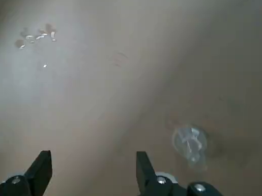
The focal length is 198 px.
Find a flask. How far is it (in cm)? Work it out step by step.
Position in the image: (189, 144)
Opposite edges: (189, 125), (189, 165)
Size in the image = 165 - 125 = 40 px
Actual size ~ 11.2 cm
Depth = focal length * actual size / size in the image = 198 * 11.2 / 40 = 55.4 cm
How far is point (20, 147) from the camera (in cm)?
67.6
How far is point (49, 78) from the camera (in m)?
0.630
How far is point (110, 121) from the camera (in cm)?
58.4
